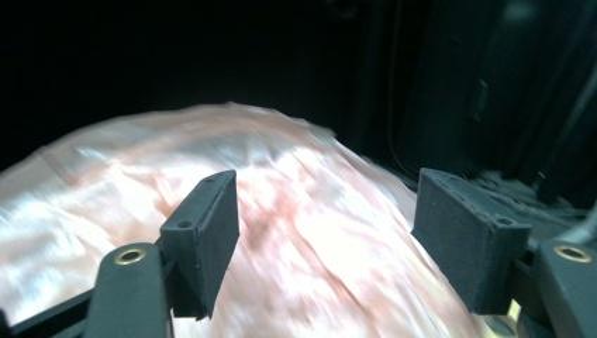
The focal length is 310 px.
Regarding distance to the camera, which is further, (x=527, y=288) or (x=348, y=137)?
(x=348, y=137)

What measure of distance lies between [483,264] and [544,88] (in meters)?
2.109

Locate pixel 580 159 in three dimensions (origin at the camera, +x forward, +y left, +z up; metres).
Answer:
(1.690, -1.572, 0.050)

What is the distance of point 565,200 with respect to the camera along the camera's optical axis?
72.09 inches

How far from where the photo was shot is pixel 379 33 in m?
1.457

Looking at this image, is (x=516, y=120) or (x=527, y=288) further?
(x=516, y=120)

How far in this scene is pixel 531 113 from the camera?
1.765 metres

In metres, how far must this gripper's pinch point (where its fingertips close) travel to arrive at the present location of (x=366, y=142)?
1.791

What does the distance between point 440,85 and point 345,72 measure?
47.7 centimetres

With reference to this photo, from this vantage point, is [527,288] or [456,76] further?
[456,76]

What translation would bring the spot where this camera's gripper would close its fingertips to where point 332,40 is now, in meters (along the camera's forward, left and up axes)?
(1.467, -0.172, 0.672)

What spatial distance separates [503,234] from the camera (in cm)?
6.6

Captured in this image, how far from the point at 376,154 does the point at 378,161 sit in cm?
5.3

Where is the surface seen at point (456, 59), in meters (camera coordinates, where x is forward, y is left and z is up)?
(1.421, -0.742, 0.509)

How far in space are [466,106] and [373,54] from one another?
20.61 inches

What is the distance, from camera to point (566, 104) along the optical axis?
166.7cm

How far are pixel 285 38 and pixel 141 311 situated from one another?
155.4cm

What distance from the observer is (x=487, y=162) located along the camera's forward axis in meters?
1.978

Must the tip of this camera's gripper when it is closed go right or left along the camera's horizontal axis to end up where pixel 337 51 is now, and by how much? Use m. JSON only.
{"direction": "right", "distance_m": 0.196}

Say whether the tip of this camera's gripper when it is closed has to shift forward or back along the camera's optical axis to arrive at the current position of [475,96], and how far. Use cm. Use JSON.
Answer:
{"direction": "forward", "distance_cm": 136.8}

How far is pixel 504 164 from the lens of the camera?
202.0 centimetres

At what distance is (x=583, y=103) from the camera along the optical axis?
5.201 ft

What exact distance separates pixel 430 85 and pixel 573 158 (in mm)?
946

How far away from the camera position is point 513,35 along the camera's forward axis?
1.364 metres

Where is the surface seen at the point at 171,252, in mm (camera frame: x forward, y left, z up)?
(68, 28, -19)
